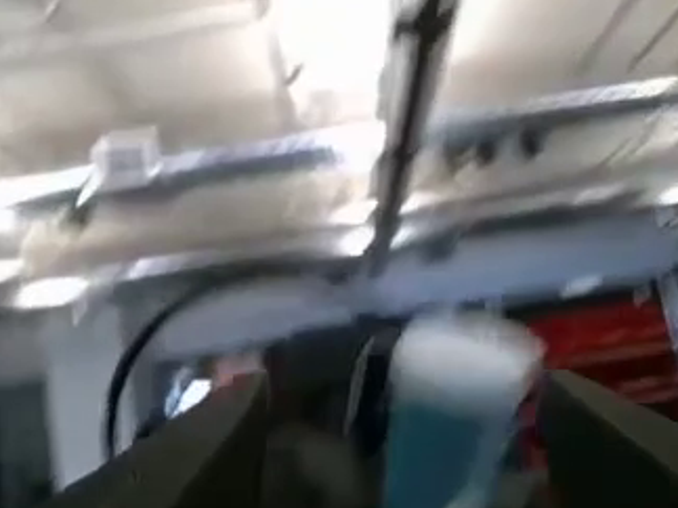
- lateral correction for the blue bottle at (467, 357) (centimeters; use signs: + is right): 1.7
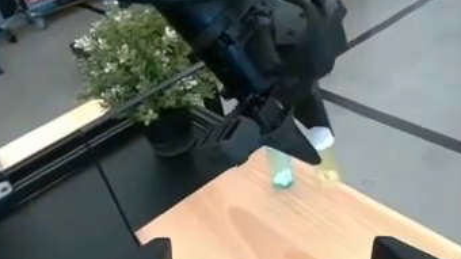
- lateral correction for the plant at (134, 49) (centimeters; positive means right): -11.7
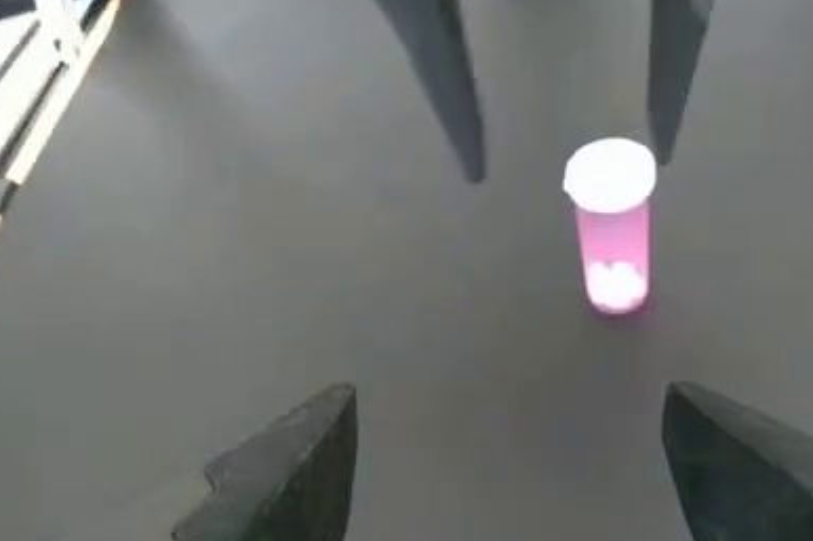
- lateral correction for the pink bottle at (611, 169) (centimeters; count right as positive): 4.1
